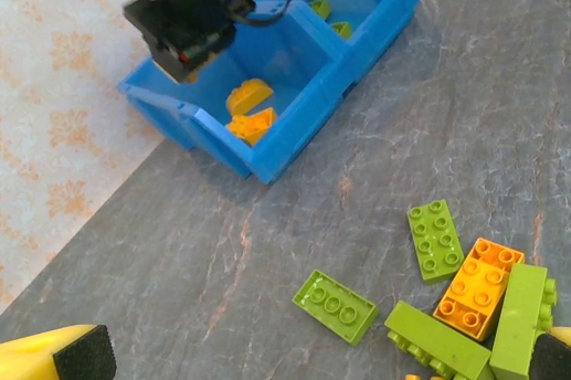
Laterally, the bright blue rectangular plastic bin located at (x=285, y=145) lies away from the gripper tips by 0.037 meters to the left.
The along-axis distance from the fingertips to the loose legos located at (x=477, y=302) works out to 0.141 meters.
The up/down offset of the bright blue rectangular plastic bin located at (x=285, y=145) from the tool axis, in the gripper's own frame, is 0.078 meters down.
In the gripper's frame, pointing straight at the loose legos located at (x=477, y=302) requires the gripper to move down.
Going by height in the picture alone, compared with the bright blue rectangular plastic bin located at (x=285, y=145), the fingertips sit lower.
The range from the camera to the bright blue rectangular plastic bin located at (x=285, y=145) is 0.428 meters.
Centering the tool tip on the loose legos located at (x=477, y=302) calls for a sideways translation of 0.095 meters to the right.
